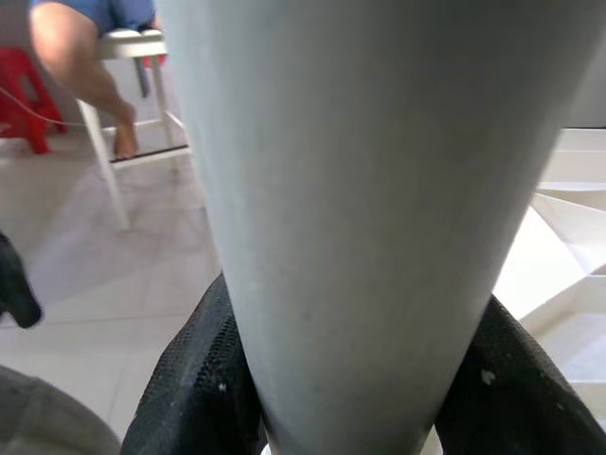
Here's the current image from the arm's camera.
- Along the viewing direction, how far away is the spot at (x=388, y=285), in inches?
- 2.1 in or so.
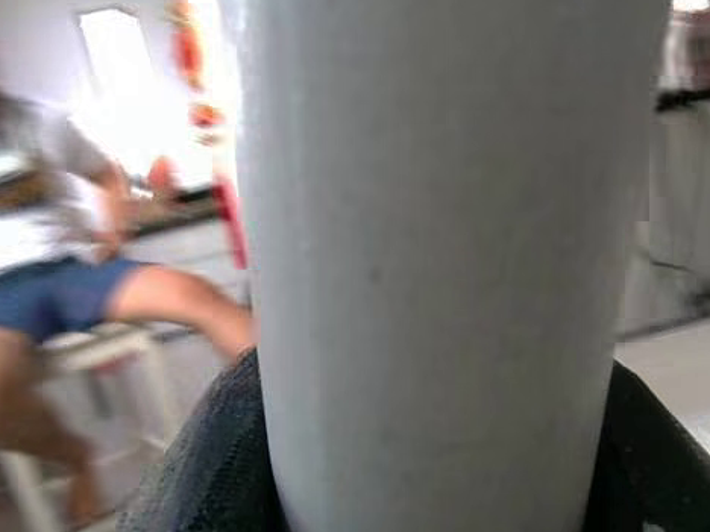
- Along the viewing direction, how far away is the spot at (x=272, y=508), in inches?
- 2.5 in or so.
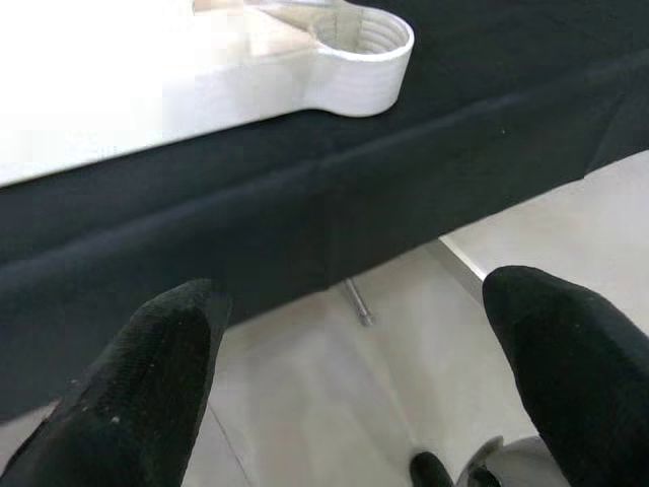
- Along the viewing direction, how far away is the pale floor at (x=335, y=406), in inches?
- 34.1 in or so.
